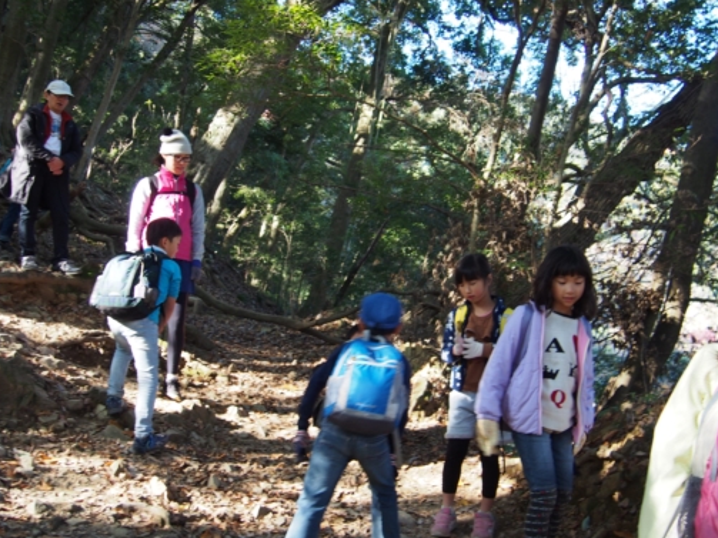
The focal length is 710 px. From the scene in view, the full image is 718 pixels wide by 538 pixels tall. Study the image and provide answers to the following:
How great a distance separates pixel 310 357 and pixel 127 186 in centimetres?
1380

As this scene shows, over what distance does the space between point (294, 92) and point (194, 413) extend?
3004 millimetres

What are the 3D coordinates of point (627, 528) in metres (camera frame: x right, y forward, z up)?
(1.51, 3.98, -1.46)

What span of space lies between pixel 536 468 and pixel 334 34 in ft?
14.0

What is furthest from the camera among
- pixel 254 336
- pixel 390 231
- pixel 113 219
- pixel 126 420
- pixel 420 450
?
pixel 390 231

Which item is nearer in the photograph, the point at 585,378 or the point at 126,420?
the point at 585,378

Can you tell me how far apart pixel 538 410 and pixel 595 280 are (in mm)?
3117

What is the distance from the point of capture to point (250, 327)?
34.1ft

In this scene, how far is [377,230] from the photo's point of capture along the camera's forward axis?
50.8 feet

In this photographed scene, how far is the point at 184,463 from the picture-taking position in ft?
16.0

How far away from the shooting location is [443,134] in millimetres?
8229

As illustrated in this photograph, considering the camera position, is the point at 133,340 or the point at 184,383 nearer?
the point at 133,340

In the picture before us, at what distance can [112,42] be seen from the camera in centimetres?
1588

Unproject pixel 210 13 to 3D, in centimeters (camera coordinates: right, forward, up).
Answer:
(-459, 2202, 790)

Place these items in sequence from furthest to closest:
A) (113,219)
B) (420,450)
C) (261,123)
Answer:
(261,123)
(113,219)
(420,450)

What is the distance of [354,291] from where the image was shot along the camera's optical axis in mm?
19884

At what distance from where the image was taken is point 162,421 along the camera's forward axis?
5.43m

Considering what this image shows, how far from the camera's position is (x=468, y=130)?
272 inches

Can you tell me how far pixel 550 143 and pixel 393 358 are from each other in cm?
447

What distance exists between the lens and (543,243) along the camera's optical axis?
20.4ft

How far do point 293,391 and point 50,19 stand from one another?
9.36 m

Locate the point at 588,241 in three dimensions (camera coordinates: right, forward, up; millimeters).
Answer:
(2029, 6276, 239)

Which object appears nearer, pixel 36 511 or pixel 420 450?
pixel 36 511
